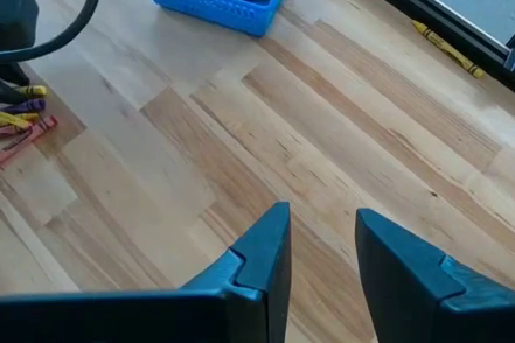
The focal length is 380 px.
the red crayon at (44,125) offset left or right of the fingertips (cm) ... left 24.4
the purple crayon at (34,105) L/R of the fingertips ... left
fingertip plane to the purple crayon at (34,105) (cm) ... 25.1
sideways offset of the yellow crayon at (423,29) from fingertips (cm) ... right 12.3
vertical aim offset for the yellow crayon at (423,29), gripper frame (cm) ... up 4.1
forward reach from the fingertips to the red crayon at (44,125) (cm) ... 23.9
end effector to the yellow crayon at (423,29) axial (cm) ... 32.5
